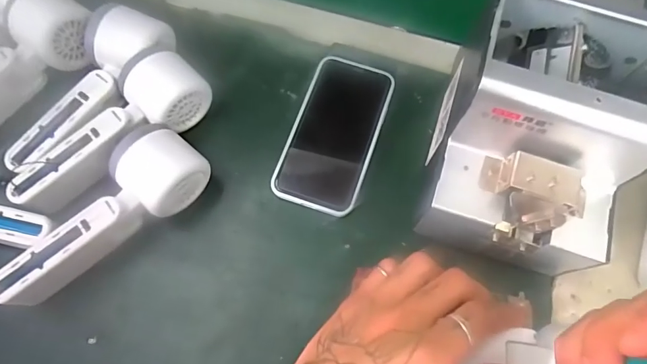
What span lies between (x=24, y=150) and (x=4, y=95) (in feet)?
0.198

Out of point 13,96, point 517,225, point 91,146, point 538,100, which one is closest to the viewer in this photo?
point 538,100

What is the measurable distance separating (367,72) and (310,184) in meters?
0.119

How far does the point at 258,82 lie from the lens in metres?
0.412

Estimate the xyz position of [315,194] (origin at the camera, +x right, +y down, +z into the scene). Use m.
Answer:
(-0.006, 0.011, 0.372)

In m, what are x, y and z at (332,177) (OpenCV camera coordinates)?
(0.008, -0.004, 0.378)

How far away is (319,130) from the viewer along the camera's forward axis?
392mm

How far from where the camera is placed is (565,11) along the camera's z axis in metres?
0.278

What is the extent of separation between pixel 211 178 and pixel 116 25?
0.150 metres

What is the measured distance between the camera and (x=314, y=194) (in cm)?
37.2

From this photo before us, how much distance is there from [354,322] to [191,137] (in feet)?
0.721

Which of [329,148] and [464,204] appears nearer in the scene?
[464,204]

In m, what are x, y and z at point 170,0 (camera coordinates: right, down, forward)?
(-0.148, -0.176, 0.428)

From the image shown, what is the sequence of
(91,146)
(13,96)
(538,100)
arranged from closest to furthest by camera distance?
(538,100)
(91,146)
(13,96)

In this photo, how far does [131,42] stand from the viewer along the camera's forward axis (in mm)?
382

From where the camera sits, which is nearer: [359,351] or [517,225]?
[359,351]

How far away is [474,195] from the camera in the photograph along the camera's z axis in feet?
0.970

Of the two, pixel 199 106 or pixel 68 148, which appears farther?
pixel 199 106

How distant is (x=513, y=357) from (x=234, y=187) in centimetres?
24.8

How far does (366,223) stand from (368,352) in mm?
137

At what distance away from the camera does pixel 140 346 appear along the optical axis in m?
0.341

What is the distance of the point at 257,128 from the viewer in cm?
39.5

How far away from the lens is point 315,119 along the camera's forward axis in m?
0.395
